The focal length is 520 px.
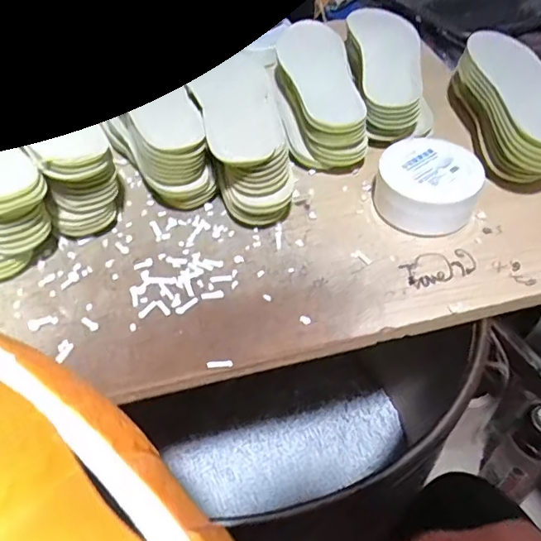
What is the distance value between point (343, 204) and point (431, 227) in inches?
3.86

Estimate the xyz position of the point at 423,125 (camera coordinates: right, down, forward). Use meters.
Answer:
(0.194, -0.185, 0.666)

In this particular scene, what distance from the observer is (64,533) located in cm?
21.7

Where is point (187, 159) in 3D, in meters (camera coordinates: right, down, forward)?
(-0.082, -0.109, 0.514)

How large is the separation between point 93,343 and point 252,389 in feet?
1.76

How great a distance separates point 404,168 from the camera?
0.53m

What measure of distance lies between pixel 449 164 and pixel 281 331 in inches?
9.65

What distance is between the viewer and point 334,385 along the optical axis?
3.108 feet

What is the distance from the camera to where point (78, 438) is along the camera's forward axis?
27.2 centimetres

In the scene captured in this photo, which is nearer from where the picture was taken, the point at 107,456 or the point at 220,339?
the point at 107,456

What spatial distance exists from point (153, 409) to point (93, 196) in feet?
1.63

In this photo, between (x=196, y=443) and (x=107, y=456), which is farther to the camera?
(x=196, y=443)

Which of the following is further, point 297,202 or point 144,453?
point 297,202

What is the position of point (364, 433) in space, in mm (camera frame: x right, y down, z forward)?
(159, 275, 886)

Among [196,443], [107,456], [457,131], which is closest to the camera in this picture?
[107,456]

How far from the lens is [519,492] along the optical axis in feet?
2.91

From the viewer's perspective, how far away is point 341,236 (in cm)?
54.3

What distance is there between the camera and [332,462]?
86.4 cm

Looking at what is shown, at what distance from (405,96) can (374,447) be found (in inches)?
21.92

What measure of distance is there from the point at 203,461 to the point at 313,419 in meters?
0.20

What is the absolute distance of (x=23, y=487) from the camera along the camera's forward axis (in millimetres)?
221

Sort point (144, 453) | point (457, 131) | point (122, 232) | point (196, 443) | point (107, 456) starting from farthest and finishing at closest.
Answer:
point (196, 443) > point (457, 131) > point (122, 232) > point (144, 453) > point (107, 456)

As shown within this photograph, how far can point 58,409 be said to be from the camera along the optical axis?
0.27 metres
